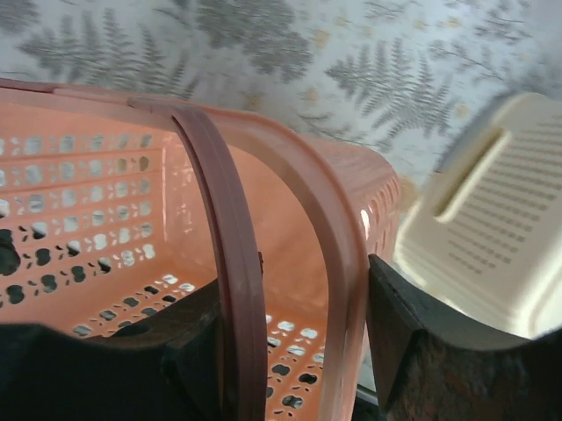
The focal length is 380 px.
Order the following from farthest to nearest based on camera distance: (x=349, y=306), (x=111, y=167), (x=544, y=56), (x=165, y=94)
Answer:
(x=544, y=56), (x=165, y=94), (x=111, y=167), (x=349, y=306)

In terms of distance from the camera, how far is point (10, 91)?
0.197 m

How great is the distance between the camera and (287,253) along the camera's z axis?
0.339 metres

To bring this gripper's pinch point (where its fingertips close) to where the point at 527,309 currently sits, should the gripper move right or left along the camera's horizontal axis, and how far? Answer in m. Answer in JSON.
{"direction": "right", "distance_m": 0.173}

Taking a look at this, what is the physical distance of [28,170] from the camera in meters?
0.290

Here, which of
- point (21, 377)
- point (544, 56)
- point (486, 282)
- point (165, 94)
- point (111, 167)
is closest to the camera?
point (21, 377)

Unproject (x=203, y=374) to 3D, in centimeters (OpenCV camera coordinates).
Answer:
(-1.5, 3.3, 7.6)

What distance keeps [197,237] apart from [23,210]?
14.1 cm

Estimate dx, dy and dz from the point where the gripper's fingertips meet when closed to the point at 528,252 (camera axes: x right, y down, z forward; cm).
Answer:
(18.0, 1.2, 12.9)

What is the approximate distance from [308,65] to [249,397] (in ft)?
1.190

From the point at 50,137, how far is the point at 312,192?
25.4cm

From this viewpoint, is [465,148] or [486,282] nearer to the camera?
[486,282]

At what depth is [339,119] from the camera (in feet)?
1.357

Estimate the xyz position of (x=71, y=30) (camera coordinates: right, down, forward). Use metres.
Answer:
(-0.192, -0.166, 0.366)

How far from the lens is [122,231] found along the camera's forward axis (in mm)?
366

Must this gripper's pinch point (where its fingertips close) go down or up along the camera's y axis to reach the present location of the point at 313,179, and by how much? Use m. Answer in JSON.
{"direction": "up", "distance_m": 0.030}

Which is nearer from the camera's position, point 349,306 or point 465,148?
point 349,306

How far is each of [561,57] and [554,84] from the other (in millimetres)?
31

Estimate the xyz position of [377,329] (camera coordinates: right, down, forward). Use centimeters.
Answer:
(3.0, 3.7, 11.4)

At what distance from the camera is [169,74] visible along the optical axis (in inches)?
15.13

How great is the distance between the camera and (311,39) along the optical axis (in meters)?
0.391

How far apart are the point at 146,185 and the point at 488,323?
1.084 feet

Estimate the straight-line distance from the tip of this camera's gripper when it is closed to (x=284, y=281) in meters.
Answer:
0.199

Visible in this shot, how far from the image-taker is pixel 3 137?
10.44 inches

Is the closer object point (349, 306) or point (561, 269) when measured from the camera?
point (349, 306)

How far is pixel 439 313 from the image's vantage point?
0.275 feet

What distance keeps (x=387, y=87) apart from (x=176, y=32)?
8.83 inches
